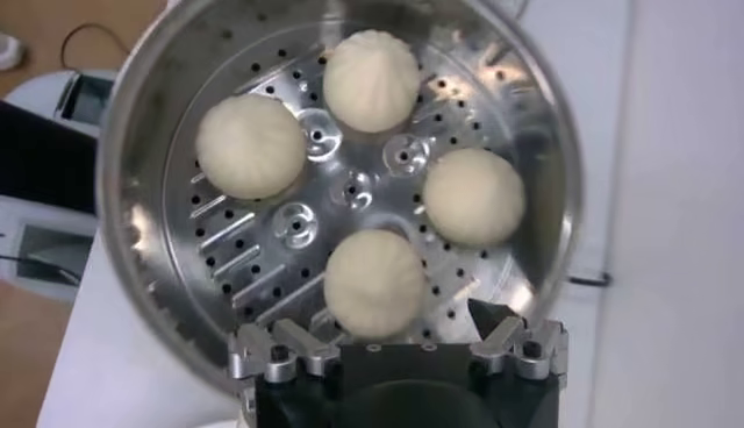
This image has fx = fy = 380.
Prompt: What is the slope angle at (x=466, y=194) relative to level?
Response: Roughly 18°.

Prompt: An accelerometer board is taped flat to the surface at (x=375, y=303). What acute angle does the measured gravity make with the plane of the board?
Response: Roughly 74°.

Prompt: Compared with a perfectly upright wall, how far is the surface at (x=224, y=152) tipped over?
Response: Roughly 63°.

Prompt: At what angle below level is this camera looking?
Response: Roughly 80°.

